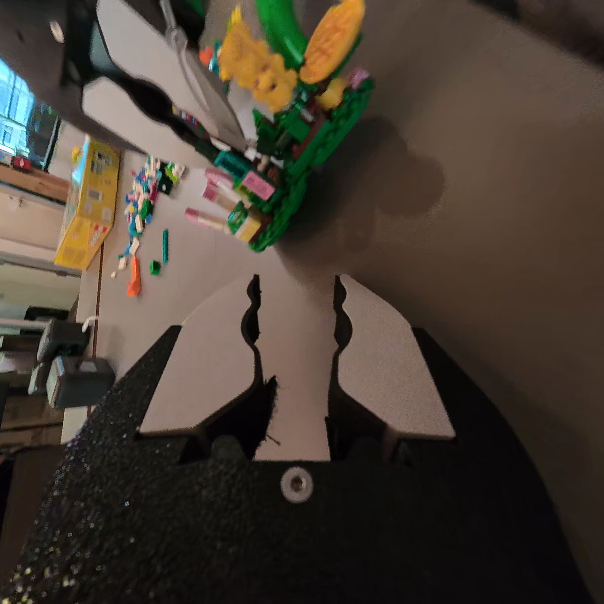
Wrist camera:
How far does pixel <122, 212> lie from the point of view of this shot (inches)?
20.1 in or so.

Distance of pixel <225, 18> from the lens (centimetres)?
About 33.7 cm from the camera.

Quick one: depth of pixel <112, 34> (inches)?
Estimated at 5.3 in.

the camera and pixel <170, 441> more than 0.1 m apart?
no

